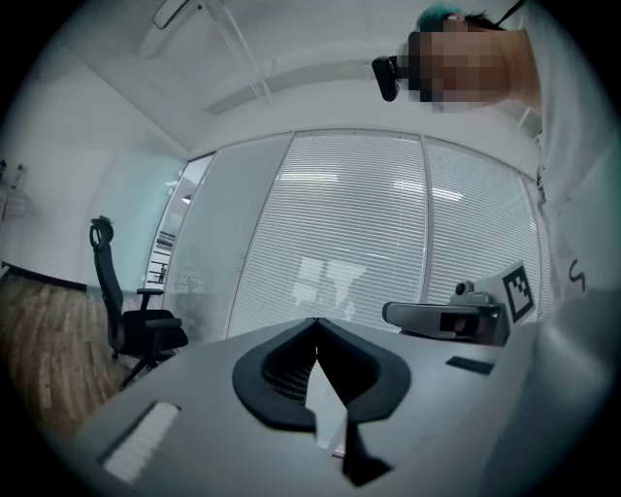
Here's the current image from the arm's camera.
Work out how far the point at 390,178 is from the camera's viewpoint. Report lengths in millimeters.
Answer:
836 millimeters.
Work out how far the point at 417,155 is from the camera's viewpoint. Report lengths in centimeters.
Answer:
81.8 centimeters.
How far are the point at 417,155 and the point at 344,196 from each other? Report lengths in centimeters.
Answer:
65.3 centimeters.
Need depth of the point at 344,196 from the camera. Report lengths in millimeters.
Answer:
887 millimeters.
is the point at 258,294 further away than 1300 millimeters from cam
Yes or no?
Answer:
No.
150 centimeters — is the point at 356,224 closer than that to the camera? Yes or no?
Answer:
Yes.
